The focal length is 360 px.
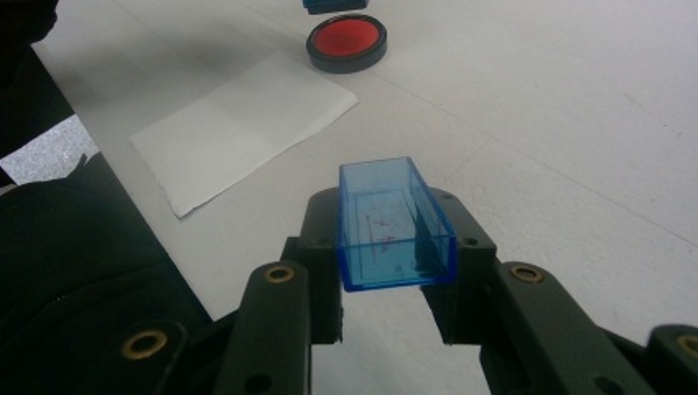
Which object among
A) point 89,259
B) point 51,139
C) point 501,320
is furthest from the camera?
point 51,139

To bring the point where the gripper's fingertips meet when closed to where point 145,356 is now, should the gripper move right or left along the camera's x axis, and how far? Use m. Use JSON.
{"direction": "left", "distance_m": 0.040}

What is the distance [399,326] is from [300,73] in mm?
221

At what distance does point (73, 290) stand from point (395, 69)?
0.858 feet

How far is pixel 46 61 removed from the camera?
1.219 feet

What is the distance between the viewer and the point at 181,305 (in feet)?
0.655

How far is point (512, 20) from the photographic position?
304 mm

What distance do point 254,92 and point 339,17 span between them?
0.350 ft

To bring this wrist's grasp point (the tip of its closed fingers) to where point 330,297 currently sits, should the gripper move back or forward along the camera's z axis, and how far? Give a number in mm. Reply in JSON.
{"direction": "back", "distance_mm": 33}

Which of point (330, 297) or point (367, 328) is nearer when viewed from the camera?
point (330, 297)

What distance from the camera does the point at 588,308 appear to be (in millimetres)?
167

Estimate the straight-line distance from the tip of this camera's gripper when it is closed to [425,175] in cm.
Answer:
12.1

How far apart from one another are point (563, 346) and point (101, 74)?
0.423 metres

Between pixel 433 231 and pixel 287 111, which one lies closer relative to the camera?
pixel 433 231

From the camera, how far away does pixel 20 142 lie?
114.3cm

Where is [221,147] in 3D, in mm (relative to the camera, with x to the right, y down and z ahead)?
(-94, -37, 265)

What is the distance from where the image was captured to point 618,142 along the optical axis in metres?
0.218

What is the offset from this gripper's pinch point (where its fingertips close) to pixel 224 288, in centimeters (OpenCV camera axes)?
(-7.8, 4.5, 8.8)

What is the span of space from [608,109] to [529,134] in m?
0.057

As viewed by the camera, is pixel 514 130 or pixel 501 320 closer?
pixel 501 320

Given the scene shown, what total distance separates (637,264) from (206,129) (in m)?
0.287

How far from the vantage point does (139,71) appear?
0.339 meters

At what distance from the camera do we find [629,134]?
221 mm

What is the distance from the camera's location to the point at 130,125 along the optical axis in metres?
0.295

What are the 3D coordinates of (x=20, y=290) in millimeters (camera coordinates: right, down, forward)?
(-182, 52, 197)

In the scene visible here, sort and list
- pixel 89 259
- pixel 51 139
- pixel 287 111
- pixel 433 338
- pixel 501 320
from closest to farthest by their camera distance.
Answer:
pixel 501 320 → pixel 433 338 → pixel 89 259 → pixel 287 111 → pixel 51 139

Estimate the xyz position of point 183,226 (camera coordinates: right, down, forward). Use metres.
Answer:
(-0.106, 0.019, 0.229)
